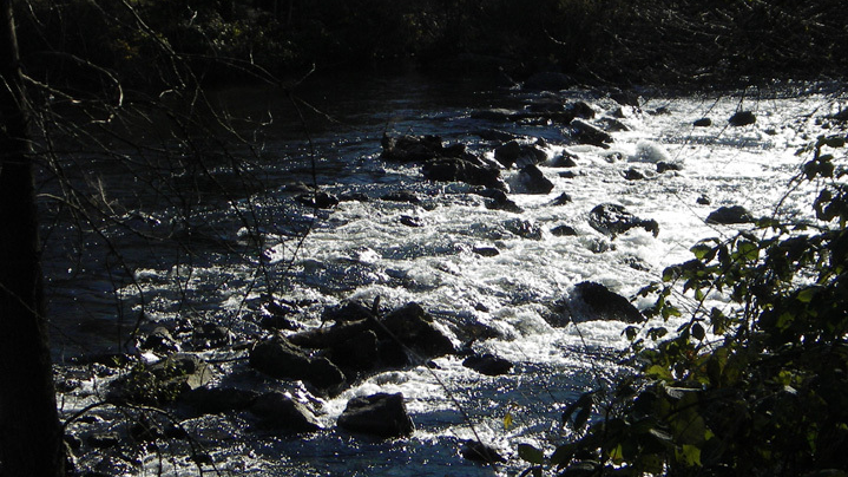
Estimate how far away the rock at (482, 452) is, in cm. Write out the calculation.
Edge pixels: (460, 447), (506, 460)
Actual size: about 35.4 cm
Apparent size = sqrt((506 - 460)^2 + (460 - 447)^2) = 48 px
Focal length: about 1720 px
Depth = focal length * actual size / apparent size = 1720 * 35.4 / 48 = 1268.5 cm
